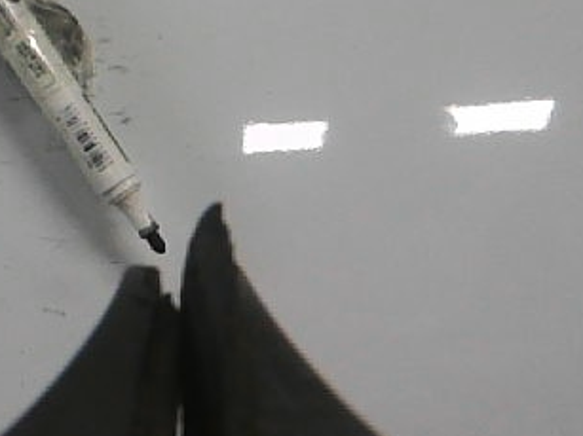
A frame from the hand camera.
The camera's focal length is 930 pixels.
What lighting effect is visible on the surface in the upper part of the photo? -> Two bright rectangular light reflections
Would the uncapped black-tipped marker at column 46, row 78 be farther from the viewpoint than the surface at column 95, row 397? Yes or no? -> yes
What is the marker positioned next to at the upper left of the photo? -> The marker is next to a dark, rounded object at the upper left.
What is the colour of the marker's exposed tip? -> Black
